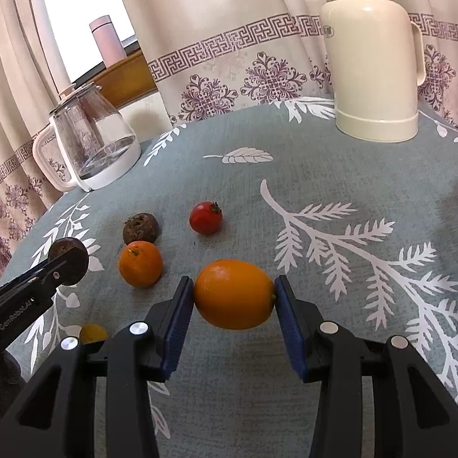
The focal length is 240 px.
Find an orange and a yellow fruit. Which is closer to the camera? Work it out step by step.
Orange: pixel (235, 297), depth: about 10.4 cm
Yellow fruit: pixel (93, 332), depth: about 14.7 cm
Depths: 10.4 < 14.7
Closer: orange
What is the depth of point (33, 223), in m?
0.69
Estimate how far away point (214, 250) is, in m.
0.20
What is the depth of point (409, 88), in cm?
20.2
